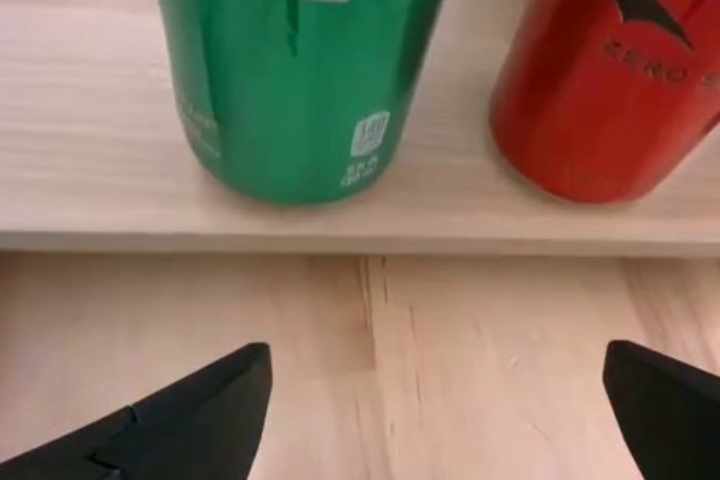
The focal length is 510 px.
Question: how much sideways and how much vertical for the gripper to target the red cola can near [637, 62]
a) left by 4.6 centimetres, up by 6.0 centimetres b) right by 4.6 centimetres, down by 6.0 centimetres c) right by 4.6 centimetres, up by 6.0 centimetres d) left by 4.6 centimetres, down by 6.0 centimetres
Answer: c

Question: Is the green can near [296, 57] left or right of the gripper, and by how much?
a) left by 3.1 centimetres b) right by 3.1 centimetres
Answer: a

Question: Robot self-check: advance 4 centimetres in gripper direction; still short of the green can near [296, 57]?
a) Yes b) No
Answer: b

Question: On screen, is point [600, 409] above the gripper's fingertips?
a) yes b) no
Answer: b

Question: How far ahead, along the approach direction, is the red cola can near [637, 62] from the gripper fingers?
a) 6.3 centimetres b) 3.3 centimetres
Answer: b

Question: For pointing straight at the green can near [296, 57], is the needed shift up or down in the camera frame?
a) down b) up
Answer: b

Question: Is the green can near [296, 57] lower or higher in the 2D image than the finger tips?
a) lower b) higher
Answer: b

